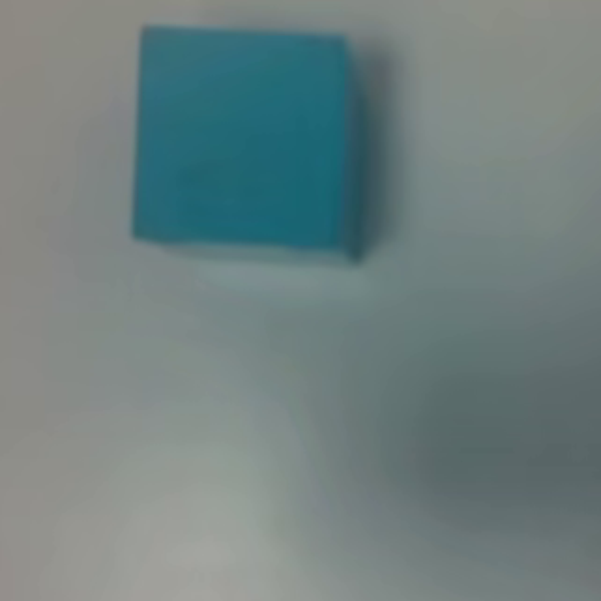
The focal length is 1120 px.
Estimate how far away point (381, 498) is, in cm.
24.1
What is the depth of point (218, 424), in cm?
24.3
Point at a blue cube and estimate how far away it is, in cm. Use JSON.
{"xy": [249, 141], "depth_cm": 21.3}
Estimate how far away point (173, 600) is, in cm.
24.3
